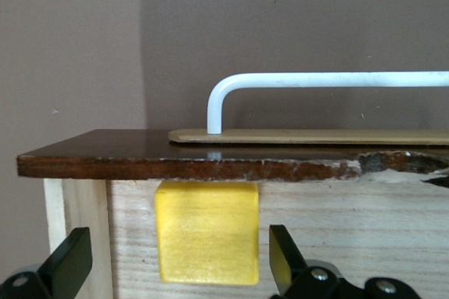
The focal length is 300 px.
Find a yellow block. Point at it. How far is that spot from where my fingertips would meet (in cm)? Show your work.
Where the fingertips would meet: at (180, 231), depth ≈ 16.4 cm
Yellow block: at (208, 221), depth ≈ 14.6 cm
Forward = object depth - fingertip depth = 14.6 - 16.4 = -1.8 cm
Right of the fingertips ≈ 1.5 cm
Down from the fingertips ≈ -1.1 cm
Distance = √(forward² + right² + down²) = √((-1.8)² + 1.5² + (-1.1)²) = 2.6 cm
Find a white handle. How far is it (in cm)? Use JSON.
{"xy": [380, 78], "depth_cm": 13.8}
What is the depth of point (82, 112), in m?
0.289
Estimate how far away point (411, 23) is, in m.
0.245
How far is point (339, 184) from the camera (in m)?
0.184
